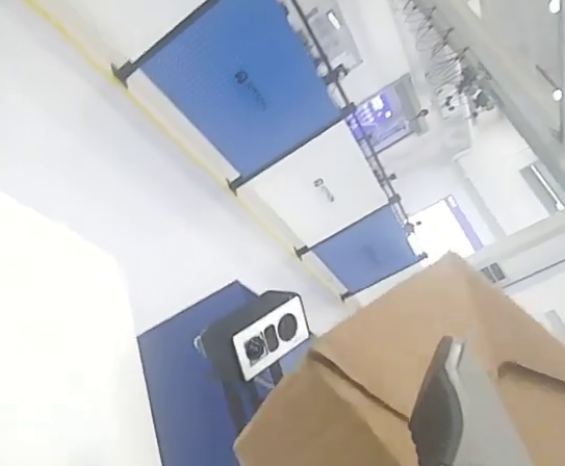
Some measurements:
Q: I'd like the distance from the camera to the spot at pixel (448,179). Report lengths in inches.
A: 276.9 inches
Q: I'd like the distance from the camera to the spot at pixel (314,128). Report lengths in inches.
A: 165.1 inches
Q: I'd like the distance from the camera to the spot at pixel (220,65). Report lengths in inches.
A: 139.3 inches
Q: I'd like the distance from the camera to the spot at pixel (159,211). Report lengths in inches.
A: 113.4 inches
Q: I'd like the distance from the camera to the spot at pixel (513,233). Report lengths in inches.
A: 251.5 inches
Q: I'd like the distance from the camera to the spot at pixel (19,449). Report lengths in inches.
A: 17.0 inches
